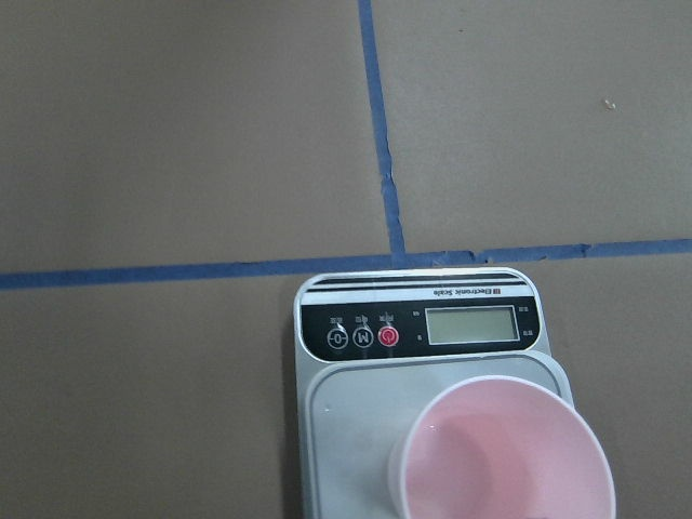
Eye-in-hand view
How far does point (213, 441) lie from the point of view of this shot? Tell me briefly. In this image, the depth of point (213, 441) is roughly 28.4 centimetres.
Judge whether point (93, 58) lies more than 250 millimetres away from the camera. Yes.
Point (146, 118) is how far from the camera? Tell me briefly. Point (146, 118) lies at roughly 34.4 centimetres from the camera.
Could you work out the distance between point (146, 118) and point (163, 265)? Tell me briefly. The real-world distance between point (146, 118) and point (163, 265) is approximately 10.8 centimetres.
